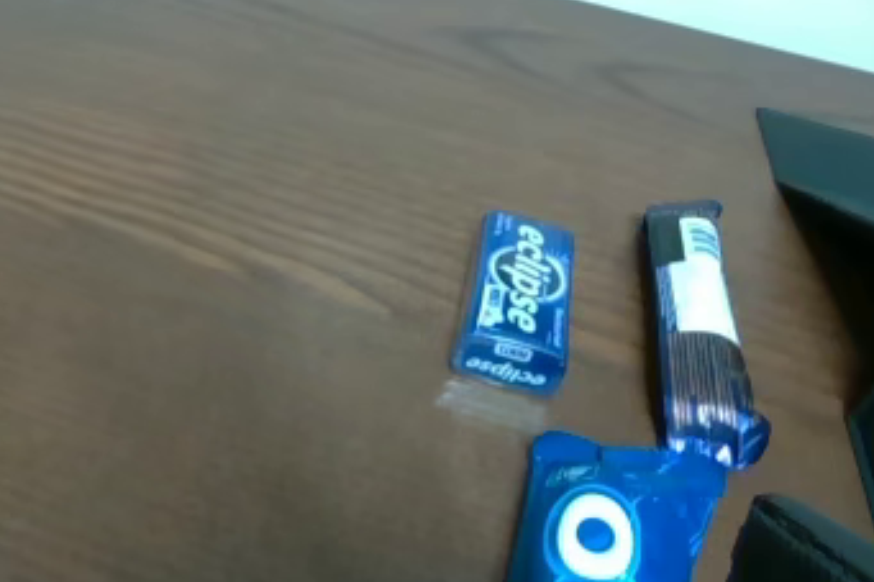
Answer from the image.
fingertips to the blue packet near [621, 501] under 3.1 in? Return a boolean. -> false
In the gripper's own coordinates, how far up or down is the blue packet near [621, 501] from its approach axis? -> down 3.8 in
